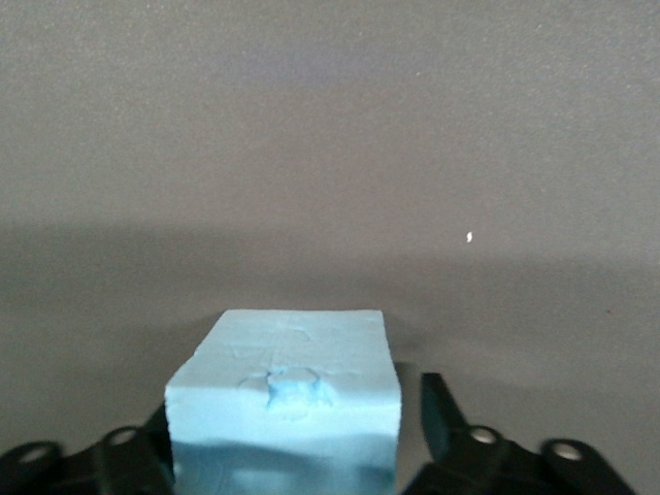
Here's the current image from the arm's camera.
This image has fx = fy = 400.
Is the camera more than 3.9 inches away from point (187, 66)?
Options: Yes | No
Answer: Yes
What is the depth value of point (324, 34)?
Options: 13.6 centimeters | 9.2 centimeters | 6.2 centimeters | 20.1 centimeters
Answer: 13.6 centimeters
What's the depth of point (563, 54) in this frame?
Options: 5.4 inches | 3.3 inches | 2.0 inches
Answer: 5.4 inches
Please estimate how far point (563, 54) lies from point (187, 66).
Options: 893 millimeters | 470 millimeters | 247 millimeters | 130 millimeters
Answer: 130 millimeters
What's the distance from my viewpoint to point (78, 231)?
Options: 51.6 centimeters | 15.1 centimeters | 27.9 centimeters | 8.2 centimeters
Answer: 15.1 centimeters
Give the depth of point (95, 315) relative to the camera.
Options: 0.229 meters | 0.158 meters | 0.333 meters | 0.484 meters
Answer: 0.158 meters
